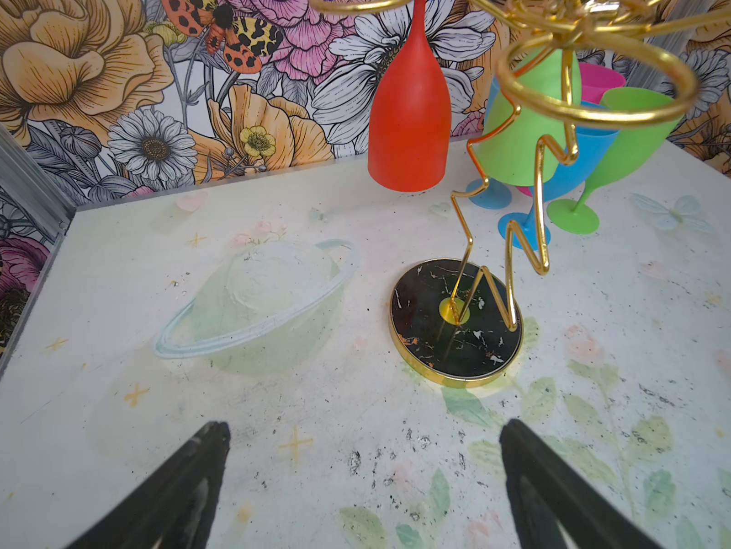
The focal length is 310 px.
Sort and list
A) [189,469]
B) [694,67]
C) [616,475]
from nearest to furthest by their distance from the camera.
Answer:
[189,469] → [616,475] → [694,67]

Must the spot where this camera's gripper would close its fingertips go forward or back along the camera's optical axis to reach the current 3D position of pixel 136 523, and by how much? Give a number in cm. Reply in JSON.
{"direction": "back", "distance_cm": 3.7}

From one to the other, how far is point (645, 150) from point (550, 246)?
0.15 m

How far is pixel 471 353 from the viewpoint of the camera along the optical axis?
33.5cm

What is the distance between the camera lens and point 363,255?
0.45 metres

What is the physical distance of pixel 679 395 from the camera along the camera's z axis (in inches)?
12.88

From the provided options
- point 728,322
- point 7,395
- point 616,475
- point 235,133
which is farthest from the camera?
point 235,133

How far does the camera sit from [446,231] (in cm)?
47.3

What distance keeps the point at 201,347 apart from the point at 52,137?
1.353 feet

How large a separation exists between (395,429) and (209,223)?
399mm

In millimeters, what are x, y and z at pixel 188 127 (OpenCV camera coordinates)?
(-297, -230, 509)

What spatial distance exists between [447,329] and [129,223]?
0.51 metres

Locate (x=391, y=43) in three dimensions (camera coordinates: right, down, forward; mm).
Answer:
(43, -359, 500)

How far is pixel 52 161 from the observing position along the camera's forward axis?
0.49 m

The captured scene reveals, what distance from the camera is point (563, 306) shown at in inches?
15.44

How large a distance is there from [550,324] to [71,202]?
78.5 centimetres

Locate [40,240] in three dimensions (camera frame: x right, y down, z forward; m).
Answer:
(-0.537, -0.053, 0.507)

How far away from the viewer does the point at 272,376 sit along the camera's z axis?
346 mm

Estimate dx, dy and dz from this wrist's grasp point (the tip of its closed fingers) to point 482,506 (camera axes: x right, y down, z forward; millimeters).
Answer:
(103, 141, 180)

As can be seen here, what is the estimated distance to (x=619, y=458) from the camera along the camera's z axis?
29.6 cm

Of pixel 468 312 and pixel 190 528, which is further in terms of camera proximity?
pixel 468 312

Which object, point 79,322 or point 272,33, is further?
point 272,33

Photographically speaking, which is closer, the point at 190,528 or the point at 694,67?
the point at 190,528

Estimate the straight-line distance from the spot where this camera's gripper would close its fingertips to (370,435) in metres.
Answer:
0.24

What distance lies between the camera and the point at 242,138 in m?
0.55

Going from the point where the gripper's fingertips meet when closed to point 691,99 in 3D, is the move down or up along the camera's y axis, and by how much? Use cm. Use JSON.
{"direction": "up", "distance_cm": 8.8}

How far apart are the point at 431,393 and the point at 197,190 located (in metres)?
0.49
